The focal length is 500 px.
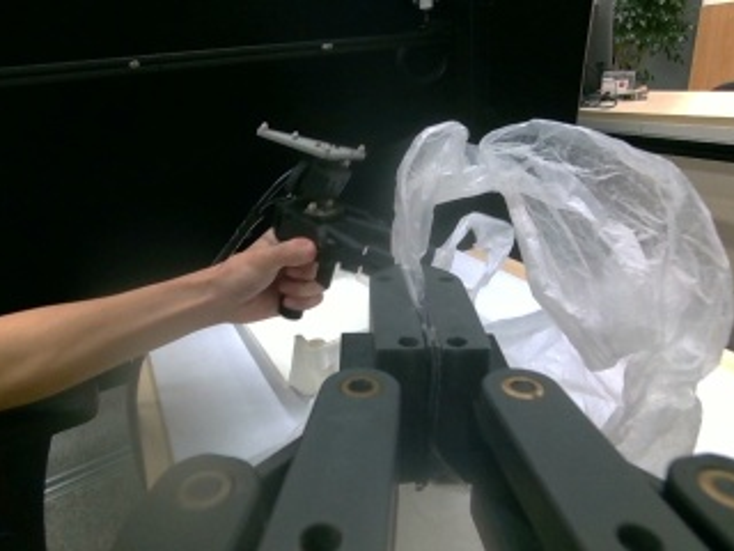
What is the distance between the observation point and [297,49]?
124.1 centimetres

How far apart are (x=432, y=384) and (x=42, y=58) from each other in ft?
4.349

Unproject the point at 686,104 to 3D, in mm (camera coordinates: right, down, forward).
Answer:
(1008, -539, 1560)

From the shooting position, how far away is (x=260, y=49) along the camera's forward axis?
121.6cm

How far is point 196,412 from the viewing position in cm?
51.6

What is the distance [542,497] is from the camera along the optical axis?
5.2 centimetres

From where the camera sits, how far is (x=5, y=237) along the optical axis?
1166 mm

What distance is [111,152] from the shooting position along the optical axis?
1185 millimetres

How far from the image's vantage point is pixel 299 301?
18.77 inches

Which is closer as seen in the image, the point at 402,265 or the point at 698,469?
the point at 698,469

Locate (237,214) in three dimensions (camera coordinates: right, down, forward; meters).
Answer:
(-0.347, -0.163, 1.337)

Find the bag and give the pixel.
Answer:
[569, 230]

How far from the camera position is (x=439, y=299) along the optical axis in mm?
97

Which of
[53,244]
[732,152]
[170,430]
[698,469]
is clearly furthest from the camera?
[53,244]

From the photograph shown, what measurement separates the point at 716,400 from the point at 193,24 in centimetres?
123.2

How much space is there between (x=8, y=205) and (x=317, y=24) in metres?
0.855

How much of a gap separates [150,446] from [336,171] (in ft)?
1.058

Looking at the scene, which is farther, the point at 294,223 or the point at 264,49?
the point at 264,49
